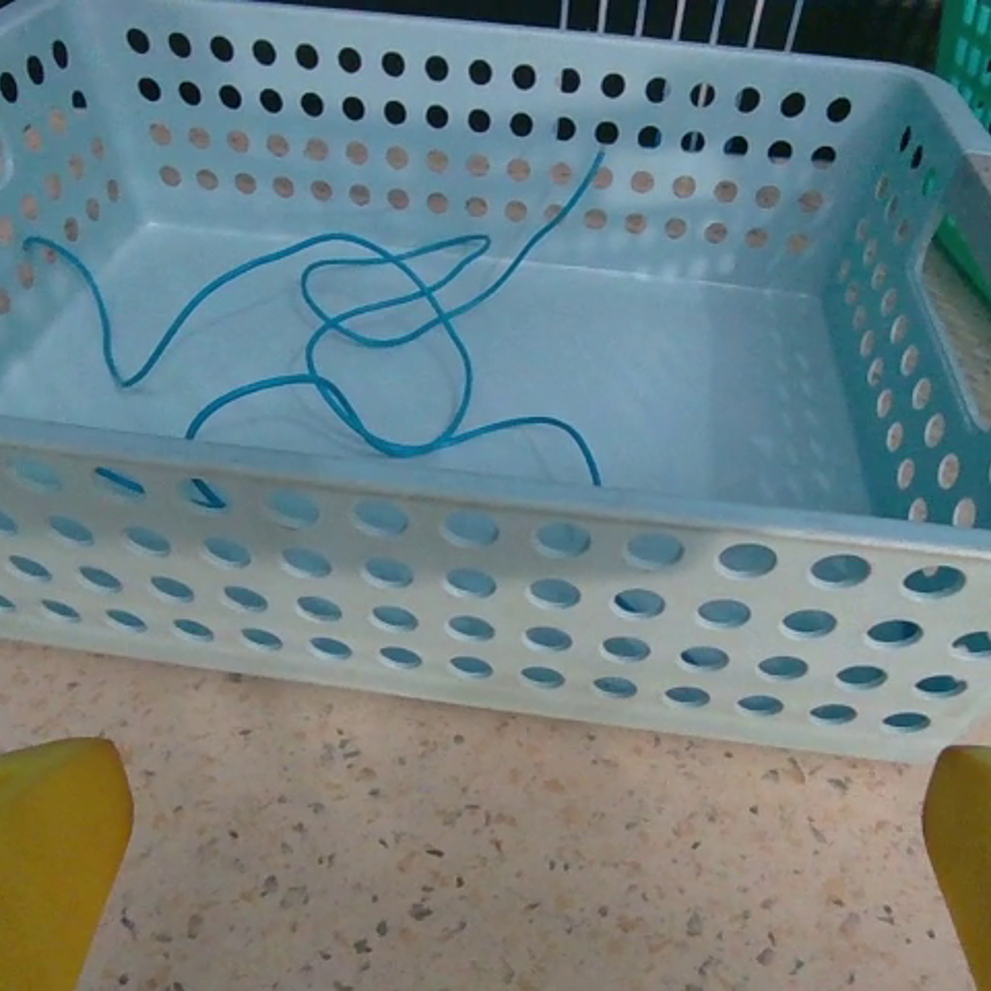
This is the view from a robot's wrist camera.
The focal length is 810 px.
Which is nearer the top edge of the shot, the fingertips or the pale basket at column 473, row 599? the pale basket at column 473, row 599
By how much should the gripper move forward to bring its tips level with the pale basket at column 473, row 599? 5.2 cm
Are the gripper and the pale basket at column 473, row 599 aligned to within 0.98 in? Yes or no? yes
